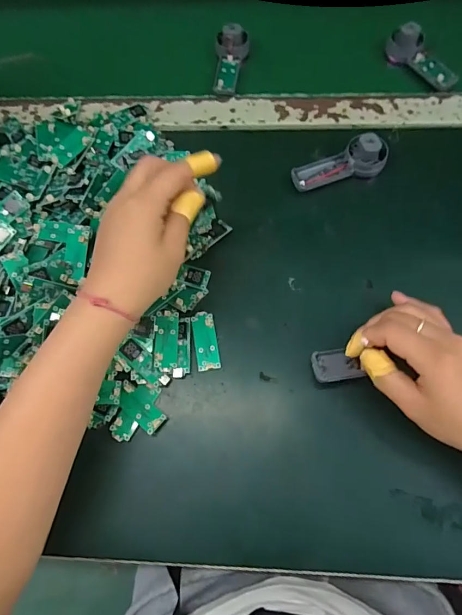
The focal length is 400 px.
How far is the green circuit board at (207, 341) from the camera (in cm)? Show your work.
Edges: (200, 312), (209, 370)
Real size ≈ 5.1 cm
Apparent size = √((209 - 200)² + (370 - 312)²) = 59 px
Distance = focal length × real size / apparent size = 400 × 5.1 / 59 = 34.6 cm
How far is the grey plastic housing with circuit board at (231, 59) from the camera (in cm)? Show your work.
Edges: (233, 22), (229, 95)
Real size ≈ 8.1 cm
Apparent size = √((233 - 229)² + (95 - 22)²) = 73 px
Distance = focal length × real size / apparent size = 400 × 8.1 / 73 = 44.4 cm
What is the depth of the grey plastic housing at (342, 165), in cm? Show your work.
Edges: (298, 191), (388, 145)
Real size ≈ 9.7 cm
Apparent size = √((388 - 298)² + (191 - 145)²) = 101 px
Distance = focal length × real size / apparent size = 400 × 9.7 / 101 = 38.4 cm
